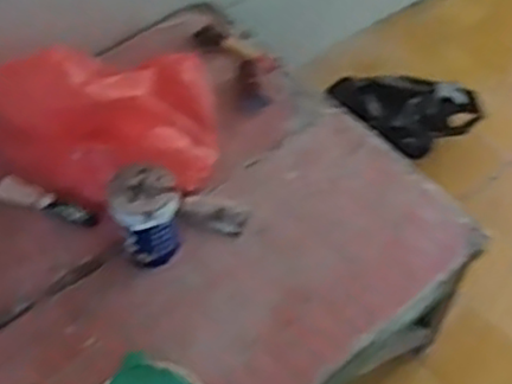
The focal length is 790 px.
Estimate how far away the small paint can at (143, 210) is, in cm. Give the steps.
Edges: (143, 164), (143, 267)
True span ≈ 17.0 cm
Apparent span = 267 - 164 = 103 px
Depth = focal length · true span / apparent span = 790 · 17.0 / 103 = 130.4 cm
